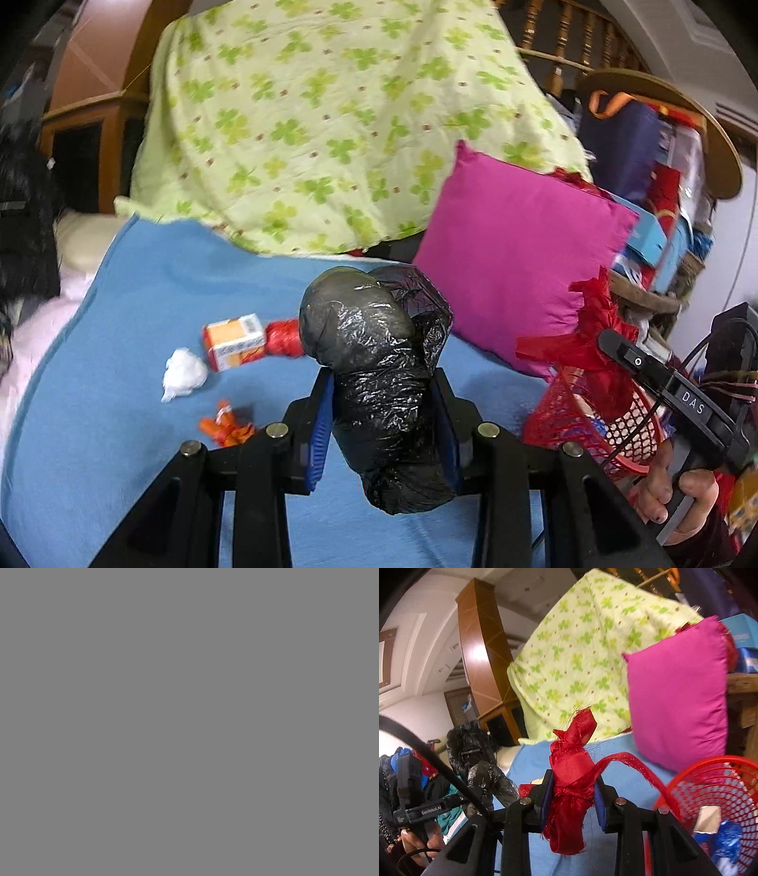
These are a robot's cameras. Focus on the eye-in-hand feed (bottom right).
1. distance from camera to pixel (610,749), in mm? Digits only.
658
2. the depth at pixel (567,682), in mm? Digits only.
1053
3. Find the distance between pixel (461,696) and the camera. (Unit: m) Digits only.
3.827
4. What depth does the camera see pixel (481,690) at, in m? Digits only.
1.132
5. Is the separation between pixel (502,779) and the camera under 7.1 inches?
no
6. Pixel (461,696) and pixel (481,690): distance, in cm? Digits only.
404.6
